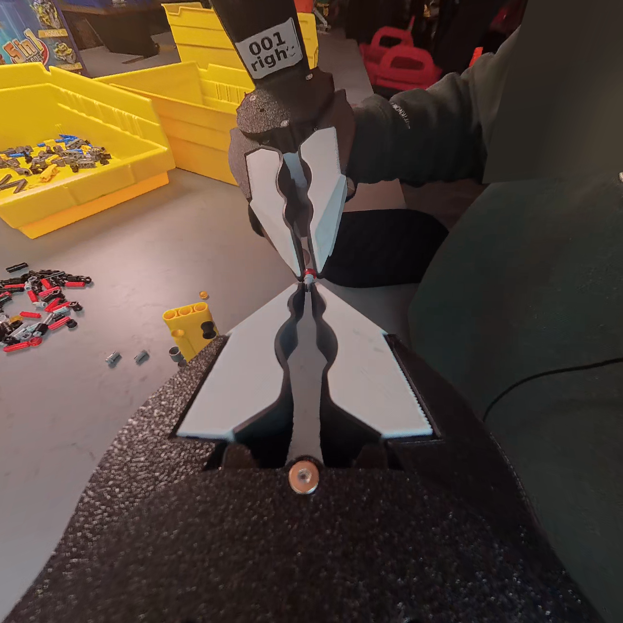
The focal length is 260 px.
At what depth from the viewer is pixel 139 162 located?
1.114 feet

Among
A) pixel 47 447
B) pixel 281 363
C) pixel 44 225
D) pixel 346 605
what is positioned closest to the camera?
pixel 346 605

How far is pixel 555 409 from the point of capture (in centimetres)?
12.7

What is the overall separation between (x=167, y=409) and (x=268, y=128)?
0.622 ft

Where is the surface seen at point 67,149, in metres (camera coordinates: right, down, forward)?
(-0.412, -0.274, 0.441)

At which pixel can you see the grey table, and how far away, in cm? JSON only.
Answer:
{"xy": [135, 256], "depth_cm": 29.8}

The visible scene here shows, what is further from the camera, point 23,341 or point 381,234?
point 381,234

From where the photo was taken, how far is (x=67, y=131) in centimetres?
47.2

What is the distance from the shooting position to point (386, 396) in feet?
0.24

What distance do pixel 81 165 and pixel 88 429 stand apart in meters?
0.43

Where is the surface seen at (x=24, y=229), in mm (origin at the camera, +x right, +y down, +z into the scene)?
(-320, -91, 291)

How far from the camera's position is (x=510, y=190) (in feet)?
0.61

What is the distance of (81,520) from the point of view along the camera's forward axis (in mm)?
49

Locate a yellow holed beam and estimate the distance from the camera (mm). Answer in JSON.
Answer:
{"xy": [189, 323], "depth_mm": 147}

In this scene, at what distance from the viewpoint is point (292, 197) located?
19.1 centimetres

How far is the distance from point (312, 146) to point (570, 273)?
165 mm

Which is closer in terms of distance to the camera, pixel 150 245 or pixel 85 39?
pixel 150 245

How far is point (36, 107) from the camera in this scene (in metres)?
0.43

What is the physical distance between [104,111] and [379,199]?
0.43 m
